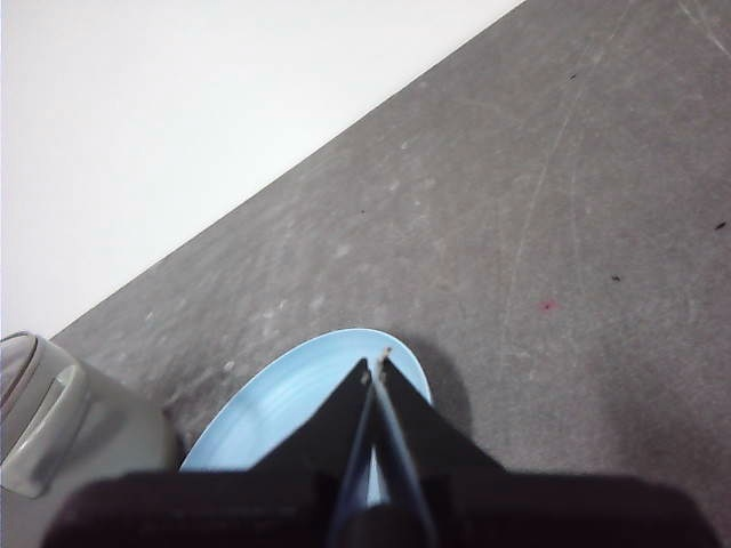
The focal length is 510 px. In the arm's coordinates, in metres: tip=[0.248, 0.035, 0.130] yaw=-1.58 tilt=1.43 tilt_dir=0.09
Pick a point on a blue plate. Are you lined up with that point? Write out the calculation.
Blue plate: pixel (291, 404)
Going straight down, the gripper lands: below the picture
Error right in the picture ≈ -0.140 m
Error up in the picture ≈ 0.152 m
Picture right, in the arm's axes = (cos(yaw), sin(yaw)) = (cos(-1.58), sin(-1.58)) = (-0.009, -1.000)
Picture up, in the arm's axes = (-sin(yaw), cos(yaw)) = (1.000, -0.009)
Move = error right × picture right + error up × picture up = -0.140 × (-0.009, -1.000) + 0.152 × (1.000, -0.009) = (0.153, 0.139) m
Goal = tip + move = (0.248, 0.035) + (0.153, 0.139) = (0.401, 0.174) m
Length of the move = √(0.153² + 0.139²) = 0.207 m
Lined up (within 0.02 m)? 0.207 ≥ 0.02, so no
